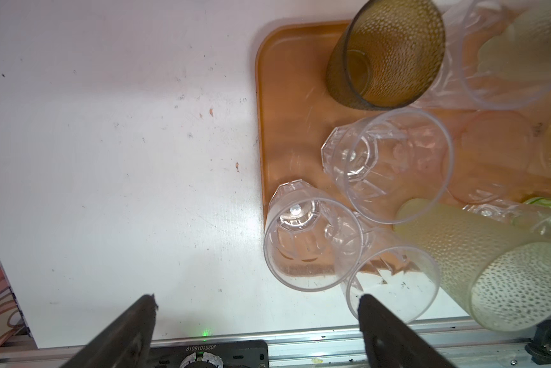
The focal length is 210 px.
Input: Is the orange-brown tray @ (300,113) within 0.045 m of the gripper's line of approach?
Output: no
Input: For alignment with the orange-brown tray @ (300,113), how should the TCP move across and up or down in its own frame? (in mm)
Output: The alignment correction needed for the orange-brown tray @ (300,113) in the tool frame is 52 mm right and 51 mm up.
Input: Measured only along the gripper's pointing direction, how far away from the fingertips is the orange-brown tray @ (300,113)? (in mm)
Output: Measured along the approach axis, the fingertips are short of the orange-brown tray @ (300,113) by 184 mm.
